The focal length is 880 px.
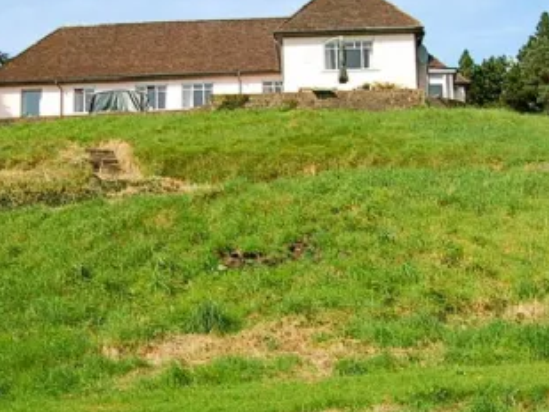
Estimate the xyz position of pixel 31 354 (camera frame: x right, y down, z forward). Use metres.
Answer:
(-3.57, 2.18, 13.44)

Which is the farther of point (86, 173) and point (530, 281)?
point (86, 173)

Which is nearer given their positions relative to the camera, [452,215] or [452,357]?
[452,357]

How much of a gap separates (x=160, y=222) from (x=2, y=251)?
323 centimetres

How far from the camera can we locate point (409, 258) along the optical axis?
17.1 meters

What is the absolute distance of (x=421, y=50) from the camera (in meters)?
42.9

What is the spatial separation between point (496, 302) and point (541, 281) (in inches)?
49.5

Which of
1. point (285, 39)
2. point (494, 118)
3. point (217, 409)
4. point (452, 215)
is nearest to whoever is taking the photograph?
point (217, 409)

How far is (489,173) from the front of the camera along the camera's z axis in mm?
23244

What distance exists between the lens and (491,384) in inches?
419

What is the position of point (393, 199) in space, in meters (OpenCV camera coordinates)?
(2.76, -0.15, 20.29)

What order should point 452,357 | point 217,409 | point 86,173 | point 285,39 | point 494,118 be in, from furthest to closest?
point 285,39 → point 494,118 → point 86,173 → point 452,357 → point 217,409

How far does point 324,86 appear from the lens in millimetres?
40943

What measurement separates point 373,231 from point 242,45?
30.1 m

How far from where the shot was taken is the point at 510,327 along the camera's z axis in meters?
13.8

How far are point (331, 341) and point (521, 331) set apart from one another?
297 centimetres

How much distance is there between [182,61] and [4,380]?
3456 cm

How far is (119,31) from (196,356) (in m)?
38.5

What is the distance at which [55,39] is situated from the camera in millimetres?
49066

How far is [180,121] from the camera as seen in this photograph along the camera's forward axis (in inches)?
1300

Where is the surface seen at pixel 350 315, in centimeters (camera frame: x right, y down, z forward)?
(129, 183, 1487)

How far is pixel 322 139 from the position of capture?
93.9 feet

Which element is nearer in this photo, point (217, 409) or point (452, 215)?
point (217, 409)
